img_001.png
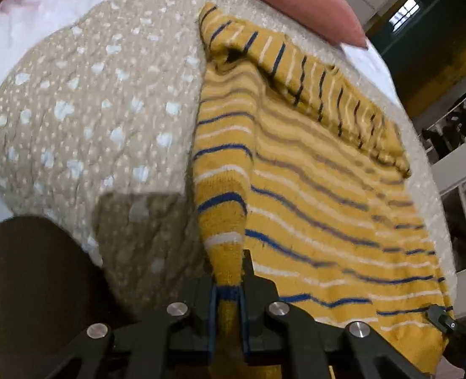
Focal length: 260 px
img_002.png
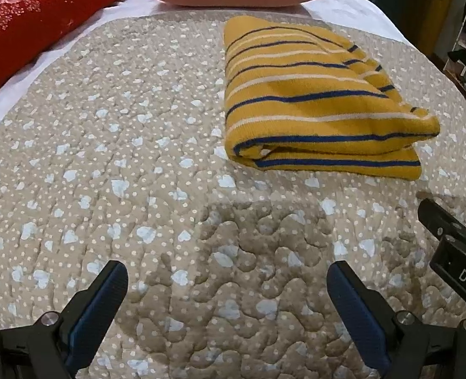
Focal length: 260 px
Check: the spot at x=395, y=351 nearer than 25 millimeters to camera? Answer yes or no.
No
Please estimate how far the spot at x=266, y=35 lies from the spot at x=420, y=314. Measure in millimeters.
307 millimeters
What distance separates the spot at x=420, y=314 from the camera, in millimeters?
149 millimeters
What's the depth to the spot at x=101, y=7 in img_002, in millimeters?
523 millimeters
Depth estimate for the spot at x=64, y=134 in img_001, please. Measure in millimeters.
162 millimeters
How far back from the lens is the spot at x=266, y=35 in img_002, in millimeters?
248 millimeters
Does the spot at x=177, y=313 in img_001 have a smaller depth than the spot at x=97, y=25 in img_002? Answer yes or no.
Yes
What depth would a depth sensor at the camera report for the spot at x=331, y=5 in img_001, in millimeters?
525 millimeters
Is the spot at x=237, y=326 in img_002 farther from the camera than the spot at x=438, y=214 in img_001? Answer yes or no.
No
